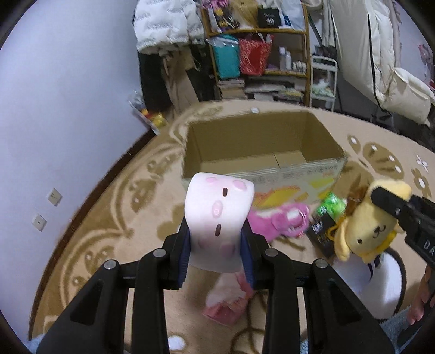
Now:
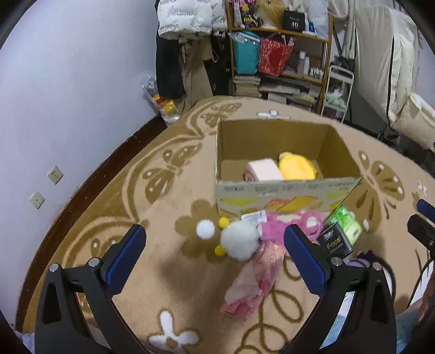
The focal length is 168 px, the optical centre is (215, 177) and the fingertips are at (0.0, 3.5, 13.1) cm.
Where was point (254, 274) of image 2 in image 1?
[235, 275]
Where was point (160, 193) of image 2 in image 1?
[144, 202]
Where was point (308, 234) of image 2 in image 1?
[291, 228]
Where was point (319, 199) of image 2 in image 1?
[302, 189]
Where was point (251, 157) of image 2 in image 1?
[230, 156]
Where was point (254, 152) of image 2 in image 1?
[232, 150]
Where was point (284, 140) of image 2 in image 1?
[261, 135]
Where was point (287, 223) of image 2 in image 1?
[267, 218]
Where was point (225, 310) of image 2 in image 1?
[206, 314]
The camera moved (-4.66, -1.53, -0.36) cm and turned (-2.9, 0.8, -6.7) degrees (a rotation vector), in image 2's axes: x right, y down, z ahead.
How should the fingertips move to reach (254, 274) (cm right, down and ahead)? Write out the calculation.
Match in image 1: (235, 275)
Lens distortion: too large to triangulate
Estimated depth ~ 20.7 cm
Right of the camera ~ 5.6 cm
Down from the camera ~ 13.9 cm
From the fingertips = (right, down, depth) - fingertips = (5.6, 13.9, 20.7) - (0.0, 3.5, 13.1) = (5.6, 10.4, 7.6) cm
Between the fingers? no
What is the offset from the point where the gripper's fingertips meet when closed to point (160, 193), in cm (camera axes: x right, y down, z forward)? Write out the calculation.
Match in image 1: (144, 202)
Lens distortion: too large to triangulate
Estimated depth ~ 35.3 cm
Right of the camera ~ -12.0 cm
Down from the camera ~ 3.4 cm
From the fingertips = (right, down, depth) - fingertips = (-12.0, 3.4, 35.3) - (0.0, 3.5, 13.1) = (-12.0, -0.1, 22.2) cm
Between the fingers? no
